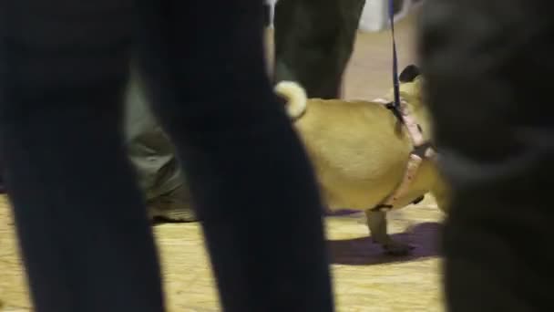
Input: quick check: the shoe or the spot at <520, 61> closer to cam?
(A) the spot at <520, 61>
(B) the shoe
Output: (A)
Input: the pink dog harness further than 20 feet from cam
(A) Yes
(B) No
Output: (B)
Input: Compute the depth of the tan pug dog in camera coordinates.
(A) 9.6 feet
(B) 16.5 feet
(C) 28.4 feet
(D) 5.6 feet
Output: (A)
Input: depth from camera for the spot at <97, 244>
(A) 6.2 feet
(B) 3.3 feet
Output: (A)
Input: Distance of the shoe at <172, 206> relative to the tan pug dog at <364, 151>?
(A) 1.6 feet
(B) 3.2 feet
Output: (A)
